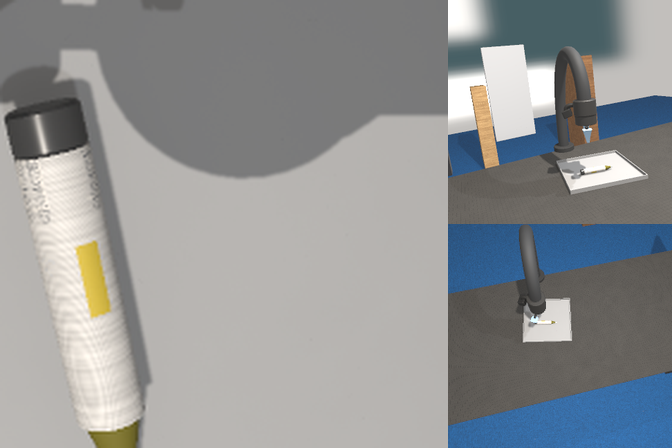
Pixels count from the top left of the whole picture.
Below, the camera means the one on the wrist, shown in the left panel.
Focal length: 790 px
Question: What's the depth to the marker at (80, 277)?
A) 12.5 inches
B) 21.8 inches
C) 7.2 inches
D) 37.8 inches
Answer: C

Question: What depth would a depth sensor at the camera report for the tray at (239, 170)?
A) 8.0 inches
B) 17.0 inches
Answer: A

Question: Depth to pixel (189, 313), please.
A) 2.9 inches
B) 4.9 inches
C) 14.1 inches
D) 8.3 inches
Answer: D

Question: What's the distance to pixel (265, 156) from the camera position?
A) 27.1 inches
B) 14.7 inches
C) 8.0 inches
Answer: C

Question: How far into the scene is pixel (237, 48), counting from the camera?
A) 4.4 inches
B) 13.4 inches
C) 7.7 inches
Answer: C

